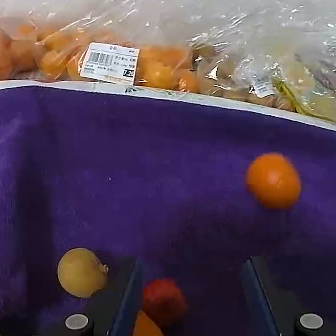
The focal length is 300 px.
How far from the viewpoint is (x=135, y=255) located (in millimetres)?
170

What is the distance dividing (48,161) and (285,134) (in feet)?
0.651

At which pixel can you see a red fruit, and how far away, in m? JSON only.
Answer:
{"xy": [164, 301], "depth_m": 0.133}

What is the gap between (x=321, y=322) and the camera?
6.9 centimetres

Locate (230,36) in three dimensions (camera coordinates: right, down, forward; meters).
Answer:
(0.065, -0.144, 0.302)

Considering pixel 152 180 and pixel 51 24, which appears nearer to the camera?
pixel 152 180

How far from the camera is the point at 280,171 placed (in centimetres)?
19.8

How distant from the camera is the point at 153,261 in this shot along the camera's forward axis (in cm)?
16.9

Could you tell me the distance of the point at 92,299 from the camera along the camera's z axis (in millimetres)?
89

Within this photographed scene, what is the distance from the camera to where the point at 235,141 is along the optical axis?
0.251 m

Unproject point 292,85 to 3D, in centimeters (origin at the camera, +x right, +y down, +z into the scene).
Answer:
(12.5, -8.6, 28.1)

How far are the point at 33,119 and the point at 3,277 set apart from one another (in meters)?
0.112

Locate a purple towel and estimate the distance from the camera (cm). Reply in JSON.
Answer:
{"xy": [150, 161], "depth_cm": 22.3}

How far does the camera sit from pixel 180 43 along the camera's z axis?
302 millimetres

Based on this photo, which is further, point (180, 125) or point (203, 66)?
point (203, 66)

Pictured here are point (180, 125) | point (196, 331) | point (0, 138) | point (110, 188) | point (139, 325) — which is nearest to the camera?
point (139, 325)

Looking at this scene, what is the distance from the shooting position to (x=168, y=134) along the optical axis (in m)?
0.234

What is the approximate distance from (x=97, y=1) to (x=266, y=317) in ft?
0.988

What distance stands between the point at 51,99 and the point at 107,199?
0.274 feet

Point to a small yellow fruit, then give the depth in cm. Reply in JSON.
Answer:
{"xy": [82, 271], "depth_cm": 13.4}
